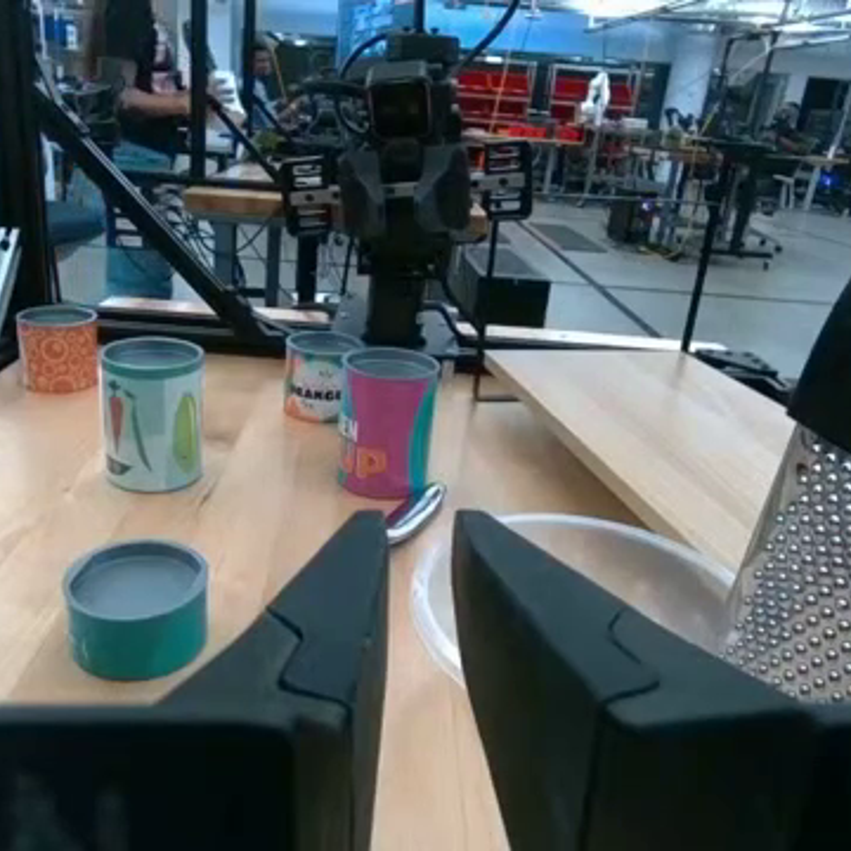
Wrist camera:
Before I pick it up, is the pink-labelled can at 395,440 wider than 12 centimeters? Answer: no
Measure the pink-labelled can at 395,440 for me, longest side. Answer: About 10.2 centimeters, I think.
